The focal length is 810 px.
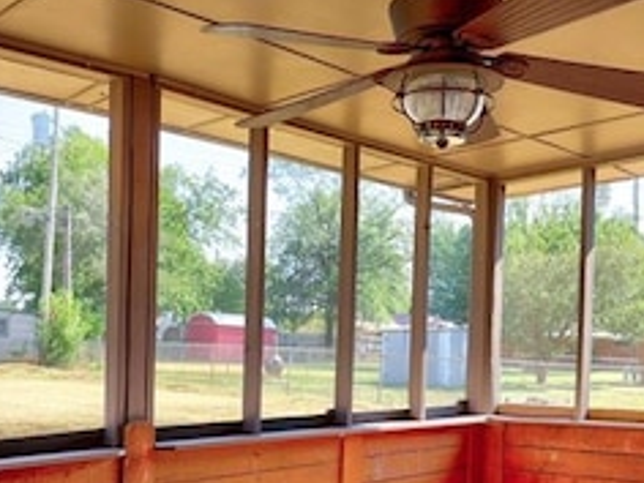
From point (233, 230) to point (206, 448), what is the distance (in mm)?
1004

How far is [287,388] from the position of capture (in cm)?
401

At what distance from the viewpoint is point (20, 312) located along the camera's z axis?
10.2 ft

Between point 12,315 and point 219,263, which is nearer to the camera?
point 12,315

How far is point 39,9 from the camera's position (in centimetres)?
278

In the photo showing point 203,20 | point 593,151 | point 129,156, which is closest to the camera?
point 203,20

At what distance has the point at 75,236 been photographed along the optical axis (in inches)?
129

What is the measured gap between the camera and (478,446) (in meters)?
4.87

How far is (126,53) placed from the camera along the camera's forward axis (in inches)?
126

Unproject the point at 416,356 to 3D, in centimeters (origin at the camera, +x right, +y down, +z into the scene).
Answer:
(55, 68, 470)

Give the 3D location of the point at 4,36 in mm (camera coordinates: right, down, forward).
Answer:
(-1152, -730, 3037)

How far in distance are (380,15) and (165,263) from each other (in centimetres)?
140

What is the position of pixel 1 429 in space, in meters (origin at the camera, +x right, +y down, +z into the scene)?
(-1.19, 0.71, 3.00)

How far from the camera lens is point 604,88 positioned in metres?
2.08

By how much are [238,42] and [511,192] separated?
2.64 m

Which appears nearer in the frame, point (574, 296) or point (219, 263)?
point (219, 263)

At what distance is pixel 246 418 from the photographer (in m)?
3.81

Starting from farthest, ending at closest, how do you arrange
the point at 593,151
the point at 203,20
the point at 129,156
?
the point at 593,151 > the point at 129,156 > the point at 203,20

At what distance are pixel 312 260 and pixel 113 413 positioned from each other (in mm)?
1334

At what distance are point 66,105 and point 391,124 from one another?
1.51 metres

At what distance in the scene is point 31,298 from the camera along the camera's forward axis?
3128mm

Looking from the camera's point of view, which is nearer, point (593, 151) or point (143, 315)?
point (143, 315)

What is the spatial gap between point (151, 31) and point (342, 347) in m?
1.98
